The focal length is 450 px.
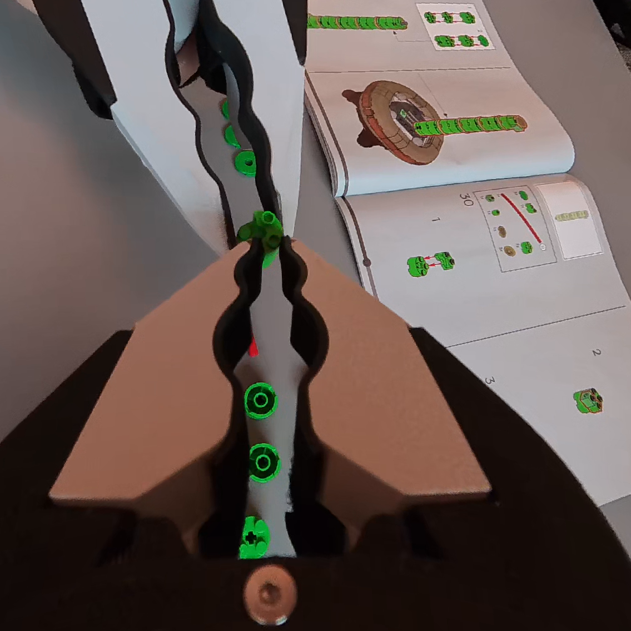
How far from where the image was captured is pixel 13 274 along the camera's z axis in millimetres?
201

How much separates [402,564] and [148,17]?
0.161m

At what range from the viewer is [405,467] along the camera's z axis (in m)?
0.071

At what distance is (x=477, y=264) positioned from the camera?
0.276 metres

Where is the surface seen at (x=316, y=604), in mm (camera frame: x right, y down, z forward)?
(0, 32, 52)

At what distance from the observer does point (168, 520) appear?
0.061m

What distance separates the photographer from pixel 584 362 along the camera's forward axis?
0.280 m

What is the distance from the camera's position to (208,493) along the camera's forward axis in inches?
2.83

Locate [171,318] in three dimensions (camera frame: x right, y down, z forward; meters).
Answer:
(-0.033, 0.000, 0.097)

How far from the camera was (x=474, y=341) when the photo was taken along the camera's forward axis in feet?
0.863

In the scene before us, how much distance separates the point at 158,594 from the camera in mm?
51

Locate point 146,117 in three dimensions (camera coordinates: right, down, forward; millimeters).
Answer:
(-55, -65, 135)

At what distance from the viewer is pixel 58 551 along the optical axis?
5.8cm
